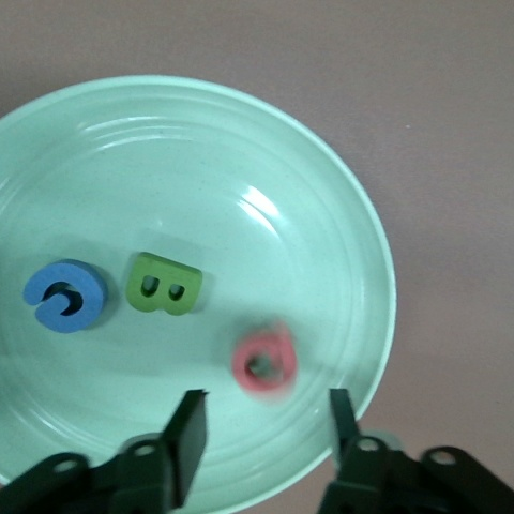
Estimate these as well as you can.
(1) Quick check: width of the blue letter at x=63, y=296 in mm? Roughly is fine.
Solution: 31 mm.
(2) Please report the distance between the lens and the pinkish-red letter at x=263, y=362.
a) 377 mm
b) 204 mm
Solution: b
(3) How much distance separates the camera from the mint plate at x=361, y=230?
a) 277 mm
b) 187 mm
Solution: b
